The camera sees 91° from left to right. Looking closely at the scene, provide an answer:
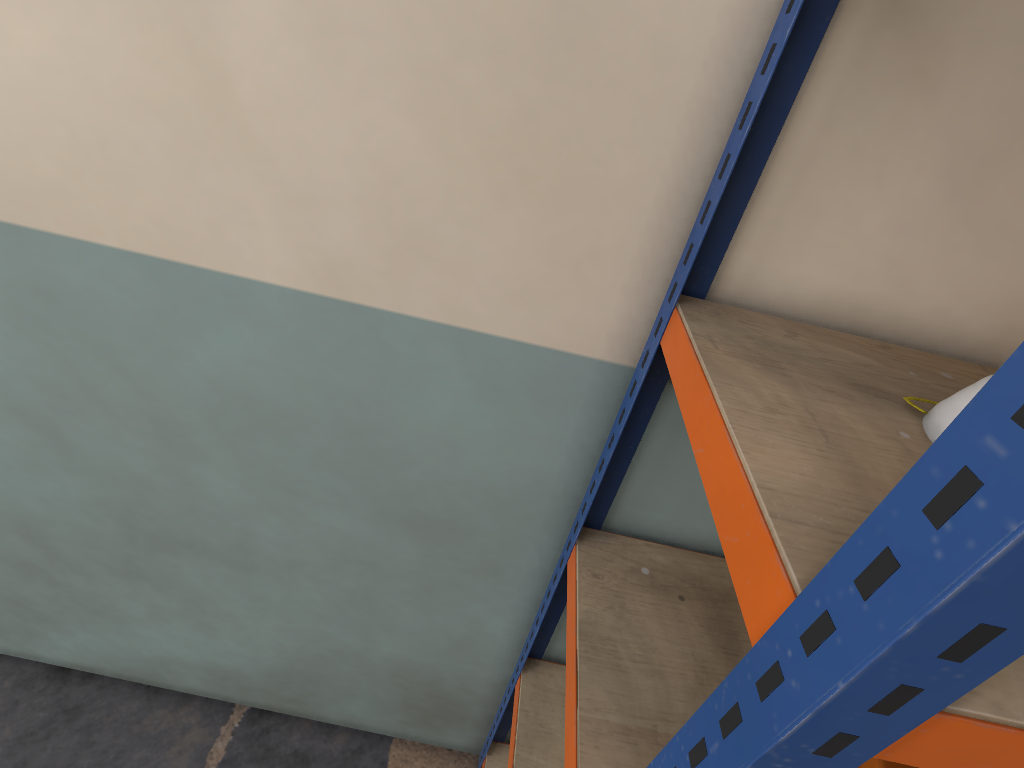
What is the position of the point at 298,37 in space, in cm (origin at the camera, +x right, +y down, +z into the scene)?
(-17.7, -28.7, 41.5)

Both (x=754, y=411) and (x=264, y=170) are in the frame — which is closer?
(x=754, y=411)

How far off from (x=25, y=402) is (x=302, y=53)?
0.624 meters

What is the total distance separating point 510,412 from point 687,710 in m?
0.360

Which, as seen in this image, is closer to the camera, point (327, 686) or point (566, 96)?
point (566, 96)

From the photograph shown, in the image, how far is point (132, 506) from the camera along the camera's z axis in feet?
2.542

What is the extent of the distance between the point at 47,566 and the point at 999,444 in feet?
4.139

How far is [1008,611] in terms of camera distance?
0.146m

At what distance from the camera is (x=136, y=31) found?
425mm

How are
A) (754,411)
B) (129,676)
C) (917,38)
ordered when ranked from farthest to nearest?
1. (129,676)
2. (917,38)
3. (754,411)

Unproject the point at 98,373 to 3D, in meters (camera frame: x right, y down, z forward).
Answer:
(-0.525, -0.013, 0.636)

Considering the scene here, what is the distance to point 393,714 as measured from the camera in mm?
1064

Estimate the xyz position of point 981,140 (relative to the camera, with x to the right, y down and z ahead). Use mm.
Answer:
(379, -197, 404)

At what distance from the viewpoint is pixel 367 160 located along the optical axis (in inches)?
18.20

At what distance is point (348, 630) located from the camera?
2.961ft

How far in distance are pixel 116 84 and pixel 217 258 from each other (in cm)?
16.4

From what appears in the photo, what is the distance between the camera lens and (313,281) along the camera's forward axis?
1.754ft

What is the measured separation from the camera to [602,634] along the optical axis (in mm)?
560

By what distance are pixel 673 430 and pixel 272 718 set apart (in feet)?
3.671

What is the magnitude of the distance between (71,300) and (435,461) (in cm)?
46.2

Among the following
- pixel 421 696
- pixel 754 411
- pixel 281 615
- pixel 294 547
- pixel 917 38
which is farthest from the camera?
pixel 421 696

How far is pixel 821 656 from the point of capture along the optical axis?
0.188 metres

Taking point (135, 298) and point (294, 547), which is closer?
point (135, 298)
